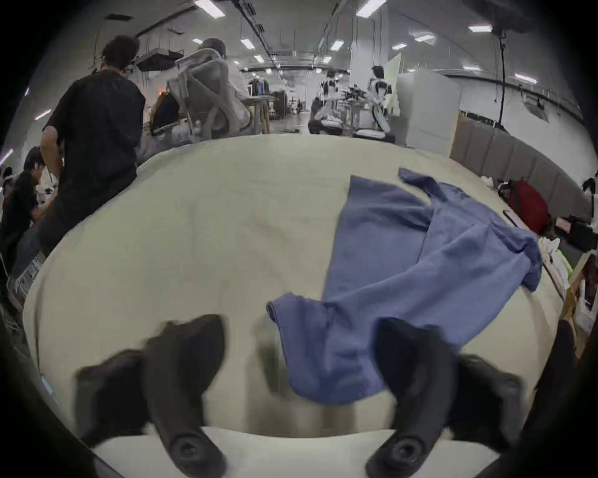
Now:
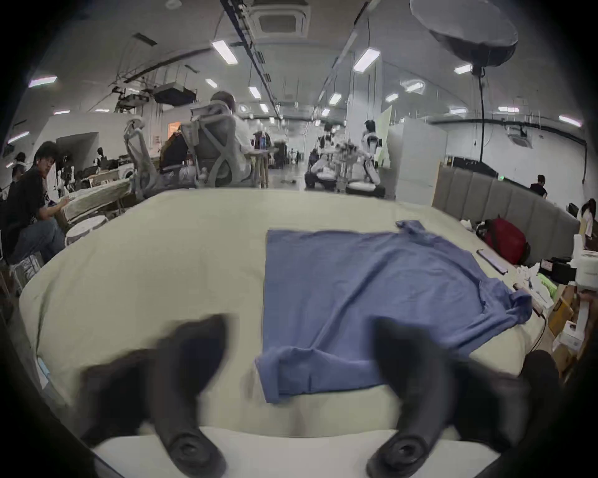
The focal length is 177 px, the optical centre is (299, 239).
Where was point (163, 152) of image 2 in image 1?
[153, 115]
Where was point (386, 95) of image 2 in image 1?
[393, 44]
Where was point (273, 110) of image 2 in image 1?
[270, 60]
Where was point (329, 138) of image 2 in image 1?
[333, 84]
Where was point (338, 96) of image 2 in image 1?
[340, 43]
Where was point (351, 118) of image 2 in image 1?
[356, 65]
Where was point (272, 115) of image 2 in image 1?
[269, 66]
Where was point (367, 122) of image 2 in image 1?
[375, 68]
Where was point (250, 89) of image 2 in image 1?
[242, 41]
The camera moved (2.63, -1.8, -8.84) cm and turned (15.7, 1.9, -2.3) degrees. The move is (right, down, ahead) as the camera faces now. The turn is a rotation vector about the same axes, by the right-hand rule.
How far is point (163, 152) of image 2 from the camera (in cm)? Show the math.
In image 1: (153, 115)
Lens distortion: too large to triangulate
Estimated depth ≈ 126.8 cm
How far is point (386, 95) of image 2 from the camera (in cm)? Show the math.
In image 1: (393, 44)
Lens distortion: too large to triangulate
Estimated depth ≈ 484.7 cm
